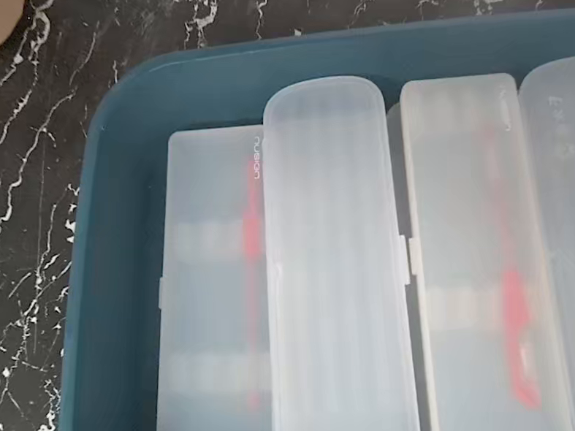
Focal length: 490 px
camera range to the blue storage box near column 100, row 235:
11 inches
camera range to the surface at column 360, row 287:
10 inches
camera range to the frosted white pencil cases near column 343, row 297:
11 inches
